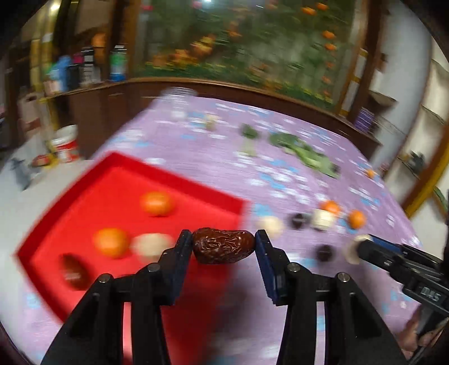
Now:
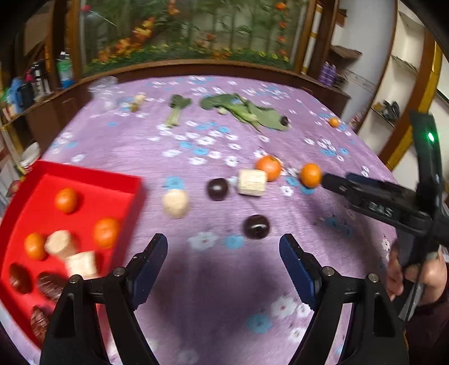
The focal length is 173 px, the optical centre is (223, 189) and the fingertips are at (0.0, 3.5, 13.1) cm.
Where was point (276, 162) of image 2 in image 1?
[337, 207]
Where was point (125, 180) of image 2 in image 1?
[229, 200]
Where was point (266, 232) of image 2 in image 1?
[328, 259]
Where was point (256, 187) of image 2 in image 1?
[326, 224]
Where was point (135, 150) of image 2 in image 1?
[221, 171]
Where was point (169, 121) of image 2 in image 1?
[246, 150]
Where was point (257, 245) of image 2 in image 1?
[323, 267]
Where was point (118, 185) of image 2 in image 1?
[219, 202]
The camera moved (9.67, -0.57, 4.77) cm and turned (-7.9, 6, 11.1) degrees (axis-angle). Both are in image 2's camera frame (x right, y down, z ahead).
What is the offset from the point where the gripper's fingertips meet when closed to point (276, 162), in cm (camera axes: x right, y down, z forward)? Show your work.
Match in image 1: (337, 207)
Lens distortion: too large to triangulate
Estimated depth ≈ 22.4 cm
Right of the camera ≈ 7.2 cm
Down from the camera ≈ -3.6 cm
From the fingertips = (right, down, depth) - fingertips = (7.2, -3.6, 22.4) - (0.0, 3.5, 13.1) = (7.2, -7.1, 9.3) cm
Would the fingertips close on that exact spot? no
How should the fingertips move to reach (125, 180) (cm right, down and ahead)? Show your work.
Match in image 1: (229, 200)
Lens distortion: too large to triangulate
Estimated depth ≈ 17.6 cm
Right of the camera ≈ -11.3 cm
Down from the camera ≈ -1.0 cm
From the fingertips = (right, down, depth) - fingertips = (-11.3, -1.0, 17.6) - (0.0, 3.5, 13.1) = (-11.3, -4.5, 4.5) cm
Would the fingertips close on that exact spot? no
